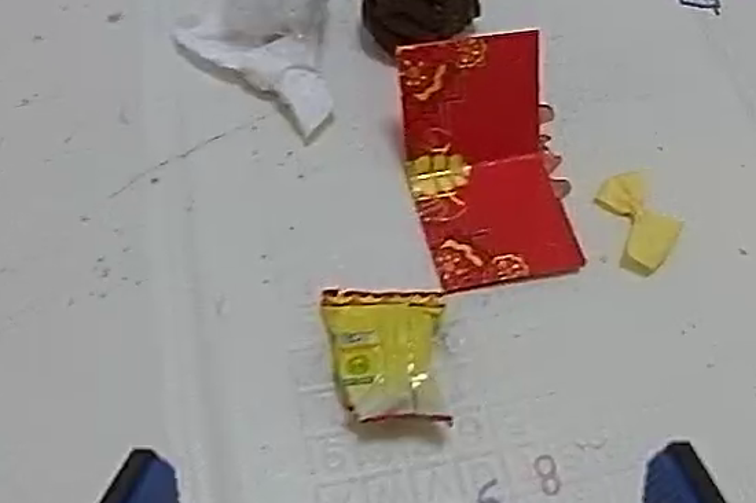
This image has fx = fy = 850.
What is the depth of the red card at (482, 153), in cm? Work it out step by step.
True size ≈ 14.3 cm
Edges: (458, 39), (509, 280)
Size in the image = √((509 - 458)² + (280 - 39)²) = 246 px
Distance from the camera = focal length · true size / size in the image = 850 · 14.3 / 246 = 49.4 cm
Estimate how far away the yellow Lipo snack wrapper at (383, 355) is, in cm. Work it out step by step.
True size ≈ 5.2 cm
Edges: (331, 358), (433, 353)
Size in the image = √((433 - 331)² + (358 - 353)²) = 102 px
Distance from the camera = focal length · true size / size in the image = 850 · 5.2 / 102 = 43.3 cm
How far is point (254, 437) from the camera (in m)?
0.420
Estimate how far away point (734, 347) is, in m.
0.472
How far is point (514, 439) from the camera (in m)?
0.433
